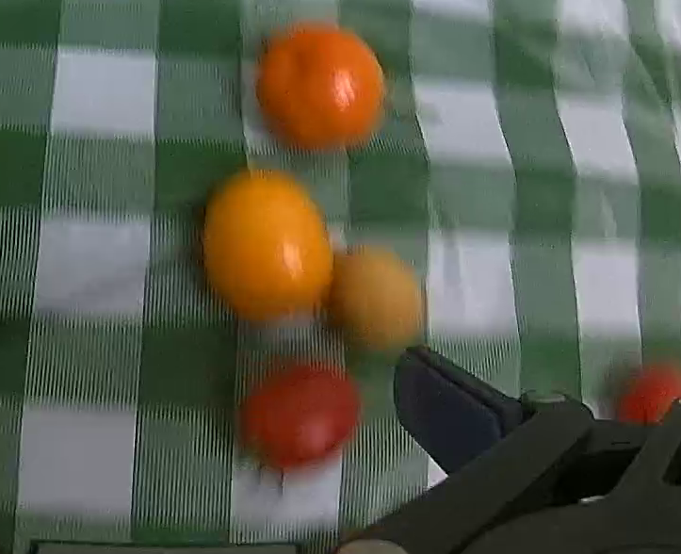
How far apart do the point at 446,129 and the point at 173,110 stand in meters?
0.096

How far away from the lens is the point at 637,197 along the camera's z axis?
0.266 m

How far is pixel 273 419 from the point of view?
0.621ft

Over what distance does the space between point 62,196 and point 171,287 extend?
44 mm

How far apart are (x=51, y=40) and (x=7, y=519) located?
154 mm

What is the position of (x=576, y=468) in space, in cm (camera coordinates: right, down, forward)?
(3.5, 2.8, 9.5)

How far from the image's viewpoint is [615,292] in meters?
0.256

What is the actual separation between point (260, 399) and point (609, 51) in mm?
198

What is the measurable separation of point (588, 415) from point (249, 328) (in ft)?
0.422

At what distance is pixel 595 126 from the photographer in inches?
10.41

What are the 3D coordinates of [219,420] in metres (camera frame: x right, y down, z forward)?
(-0.034, 0.043, 0.203)

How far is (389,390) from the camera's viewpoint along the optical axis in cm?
22.0

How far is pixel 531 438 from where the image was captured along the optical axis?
9.4 centimetres

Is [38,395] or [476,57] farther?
[476,57]

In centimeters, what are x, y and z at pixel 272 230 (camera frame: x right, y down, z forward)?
(-1.9, -1.3, 19.2)

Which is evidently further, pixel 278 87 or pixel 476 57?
pixel 476 57

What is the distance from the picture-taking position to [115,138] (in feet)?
0.681

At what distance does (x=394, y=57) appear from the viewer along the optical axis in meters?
0.243

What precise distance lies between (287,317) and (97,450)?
0.229 ft

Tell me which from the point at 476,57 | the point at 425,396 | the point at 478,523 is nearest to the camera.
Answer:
the point at 478,523

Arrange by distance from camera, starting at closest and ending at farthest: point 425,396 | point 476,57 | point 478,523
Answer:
point 478,523 → point 425,396 → point 476,57

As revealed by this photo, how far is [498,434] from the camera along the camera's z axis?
4.20 inches
